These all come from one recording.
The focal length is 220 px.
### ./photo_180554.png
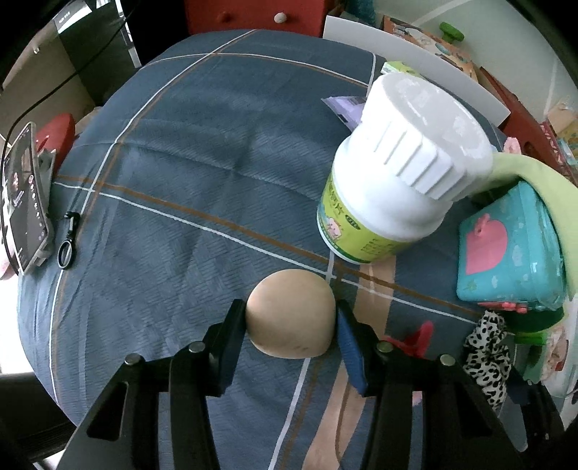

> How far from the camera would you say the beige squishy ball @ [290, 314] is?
about 10.5 cm
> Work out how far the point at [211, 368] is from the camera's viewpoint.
about 6.8 cm
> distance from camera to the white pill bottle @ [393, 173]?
about 6.1 cm
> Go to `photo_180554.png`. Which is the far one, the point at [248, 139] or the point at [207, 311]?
the point at [248, 139]
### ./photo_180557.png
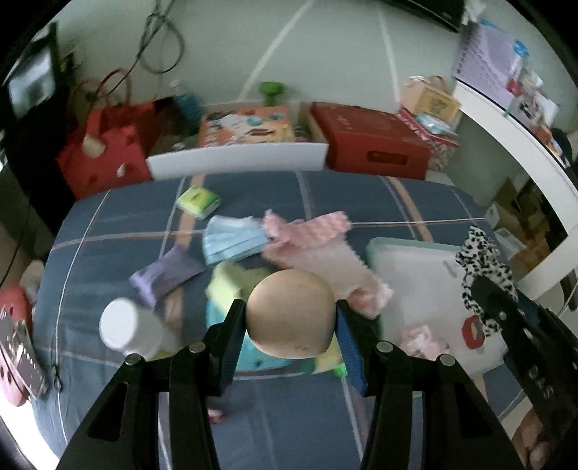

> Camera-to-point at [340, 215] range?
about 33.5 cm
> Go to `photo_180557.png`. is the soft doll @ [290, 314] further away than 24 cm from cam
nope
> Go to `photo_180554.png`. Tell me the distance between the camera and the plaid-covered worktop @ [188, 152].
about 14.5 cm
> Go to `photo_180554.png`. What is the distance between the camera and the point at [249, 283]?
about 12.8 cm
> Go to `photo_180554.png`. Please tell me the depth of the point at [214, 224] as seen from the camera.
about 13.5 cm
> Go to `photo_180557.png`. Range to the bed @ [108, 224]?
about 32.1 cm
